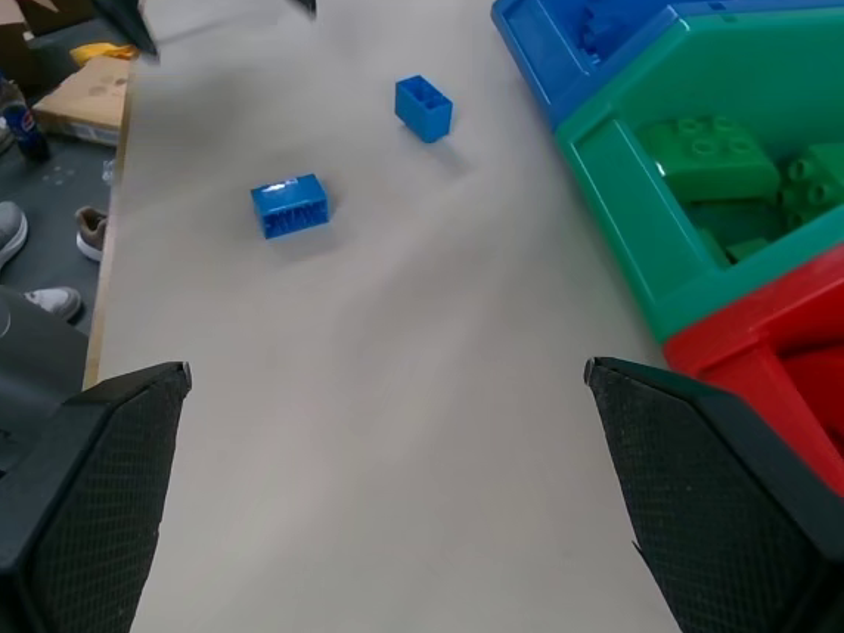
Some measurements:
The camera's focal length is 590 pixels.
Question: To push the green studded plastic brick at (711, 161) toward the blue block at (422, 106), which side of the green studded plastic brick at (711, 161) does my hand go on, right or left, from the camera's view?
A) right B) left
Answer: A

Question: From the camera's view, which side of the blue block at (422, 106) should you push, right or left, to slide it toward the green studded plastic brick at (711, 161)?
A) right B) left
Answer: B

